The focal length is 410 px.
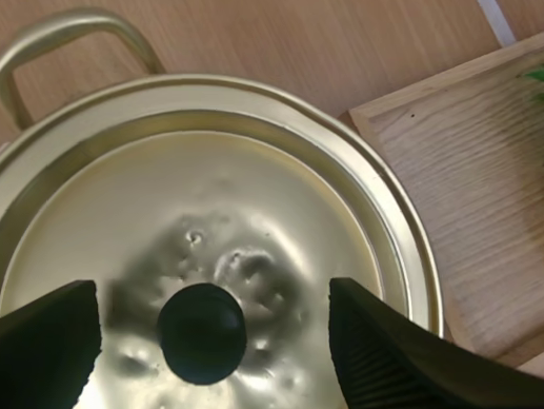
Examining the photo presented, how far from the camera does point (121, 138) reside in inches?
5.54

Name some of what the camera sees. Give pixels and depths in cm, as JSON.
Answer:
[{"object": "pot handle", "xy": [60, 41], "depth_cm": 12.4}]

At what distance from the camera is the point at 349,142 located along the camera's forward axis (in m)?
0.15

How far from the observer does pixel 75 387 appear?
101 mm

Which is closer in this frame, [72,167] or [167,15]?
[72,167]

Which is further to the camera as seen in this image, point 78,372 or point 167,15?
point 167,15

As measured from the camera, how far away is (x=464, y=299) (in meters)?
0.23

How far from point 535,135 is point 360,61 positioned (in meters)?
0.11

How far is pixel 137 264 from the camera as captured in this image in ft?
0.45

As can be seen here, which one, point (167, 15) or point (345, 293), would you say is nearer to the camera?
point (345, 293)

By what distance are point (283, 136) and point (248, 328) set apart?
0.07 meters

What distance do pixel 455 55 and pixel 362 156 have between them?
0.481 ft

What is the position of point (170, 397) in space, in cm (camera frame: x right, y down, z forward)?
(-3.3, 6.2, 13.2)

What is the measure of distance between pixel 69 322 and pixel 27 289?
1.83 inches

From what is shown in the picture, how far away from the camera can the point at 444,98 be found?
0.23 meters

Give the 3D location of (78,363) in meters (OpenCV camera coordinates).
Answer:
(-0.049, 0.040, 0.103)

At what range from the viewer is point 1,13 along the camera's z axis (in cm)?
20.4

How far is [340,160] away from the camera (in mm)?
151
